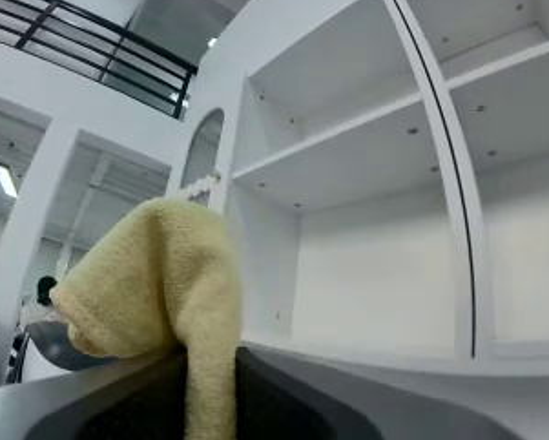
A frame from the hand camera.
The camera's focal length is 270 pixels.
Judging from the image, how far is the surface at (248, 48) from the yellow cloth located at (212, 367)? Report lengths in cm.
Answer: They're about 163.0 centimetres apart.
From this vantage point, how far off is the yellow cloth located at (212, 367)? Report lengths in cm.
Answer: Somewhere near 9.5 centimetres.
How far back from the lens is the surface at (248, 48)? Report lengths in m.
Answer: 1.379 metres, roughly.
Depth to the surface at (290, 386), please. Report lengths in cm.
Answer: The surface at (290, 386) sits about 7.7 centimetres away.
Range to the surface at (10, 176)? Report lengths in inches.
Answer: The depth is 83.9 inches.
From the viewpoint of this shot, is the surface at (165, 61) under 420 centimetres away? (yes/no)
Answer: yes
